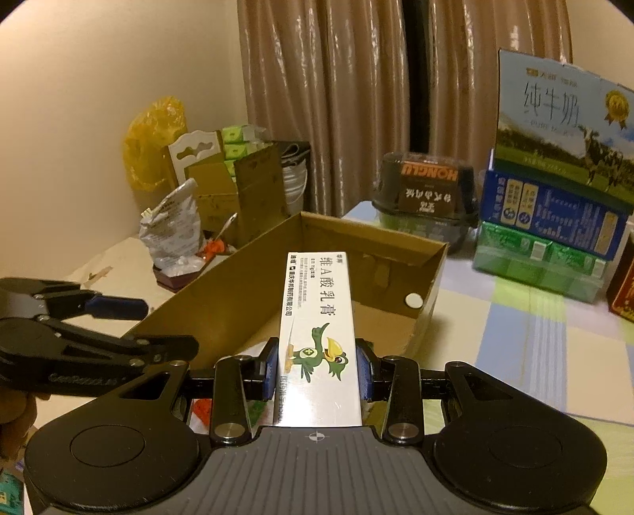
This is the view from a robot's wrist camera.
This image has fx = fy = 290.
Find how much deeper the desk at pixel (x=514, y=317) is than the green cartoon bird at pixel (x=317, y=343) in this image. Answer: Approximately 25.3 cm.
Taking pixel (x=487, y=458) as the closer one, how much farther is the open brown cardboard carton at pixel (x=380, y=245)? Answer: Approximately 32.4 cm.
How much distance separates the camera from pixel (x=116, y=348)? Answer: Approximately 12.3 cm.
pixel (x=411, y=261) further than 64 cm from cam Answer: No.
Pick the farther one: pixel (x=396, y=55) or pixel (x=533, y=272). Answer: Pixel (x=396, y=55).
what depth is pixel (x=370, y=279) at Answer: Approximately 40.4 cm.
